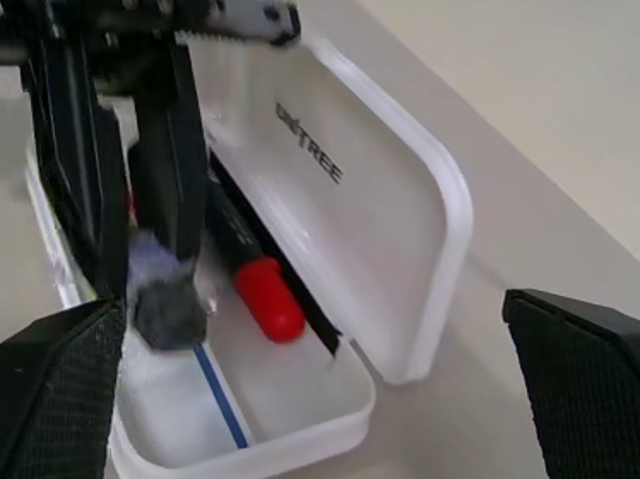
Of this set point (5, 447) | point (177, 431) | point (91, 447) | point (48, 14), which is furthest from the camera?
point (177, 431)

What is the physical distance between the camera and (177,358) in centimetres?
24.3

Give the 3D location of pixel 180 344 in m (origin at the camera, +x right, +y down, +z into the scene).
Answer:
(-0.044, 0.033, 0.207)

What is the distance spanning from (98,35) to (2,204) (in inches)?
5.83

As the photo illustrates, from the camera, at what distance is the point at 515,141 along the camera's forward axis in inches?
16.95

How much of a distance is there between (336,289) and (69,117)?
11.9 cm

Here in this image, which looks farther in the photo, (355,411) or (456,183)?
(355,411)

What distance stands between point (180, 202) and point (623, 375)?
13.6cm

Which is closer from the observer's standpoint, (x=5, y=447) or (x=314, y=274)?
(x=5, y=447)

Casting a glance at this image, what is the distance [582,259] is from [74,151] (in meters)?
0.26

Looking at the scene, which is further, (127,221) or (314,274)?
(314,274)

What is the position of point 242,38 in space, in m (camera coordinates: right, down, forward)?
(-0.023, -0.060, 0.200)

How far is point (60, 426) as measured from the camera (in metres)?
0.07

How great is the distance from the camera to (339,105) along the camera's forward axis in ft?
0.74

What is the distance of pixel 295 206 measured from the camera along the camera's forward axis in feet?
0.90

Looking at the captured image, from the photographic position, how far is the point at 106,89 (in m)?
0.20

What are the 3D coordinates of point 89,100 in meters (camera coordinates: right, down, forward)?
(-0.060, -0.036, 0.171)

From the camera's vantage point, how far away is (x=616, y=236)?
0.36m

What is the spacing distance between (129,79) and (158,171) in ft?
0.10

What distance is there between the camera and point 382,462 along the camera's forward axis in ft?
0.74

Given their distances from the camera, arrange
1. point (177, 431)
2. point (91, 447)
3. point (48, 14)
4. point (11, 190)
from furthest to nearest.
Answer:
point (11, 190) → point (177, 431) → point (48, 14) → point (91, 447)

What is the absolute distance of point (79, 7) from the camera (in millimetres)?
162

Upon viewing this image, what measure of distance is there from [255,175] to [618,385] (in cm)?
23.4
